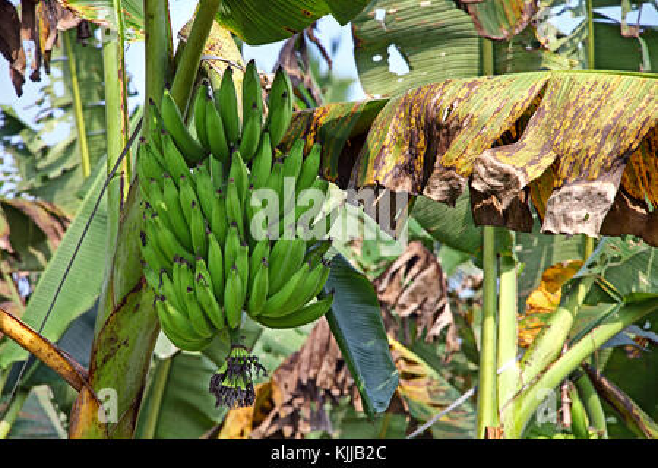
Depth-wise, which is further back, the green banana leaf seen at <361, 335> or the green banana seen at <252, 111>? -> Of the two, the green banana leaf seen at <361, 335> and the green banana seen at <252, 111>, the farther is the green banana leaf.
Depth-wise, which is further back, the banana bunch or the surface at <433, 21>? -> Of the two, the banana bunch and the surface at <433, 21>, the farther is the surface at <433, 21>.
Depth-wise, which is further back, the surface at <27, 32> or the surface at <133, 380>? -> Of the two, the surface at <27, 32> and the surface at <133, 380>, the farther is the surface at <27, 32>.
